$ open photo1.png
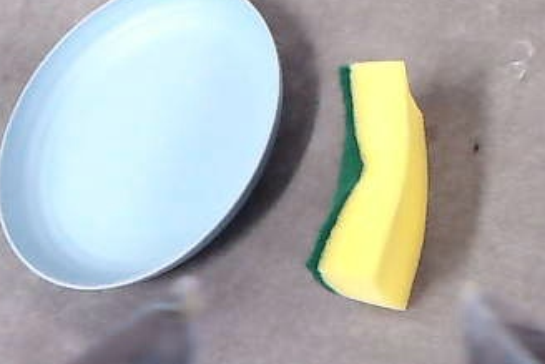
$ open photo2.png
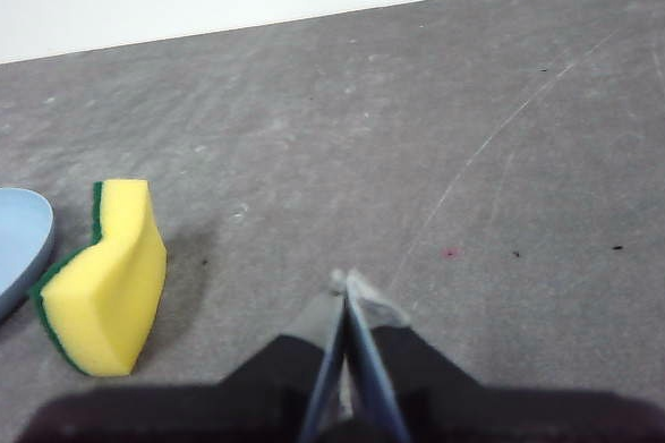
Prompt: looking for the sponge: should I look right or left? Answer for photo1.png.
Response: Right

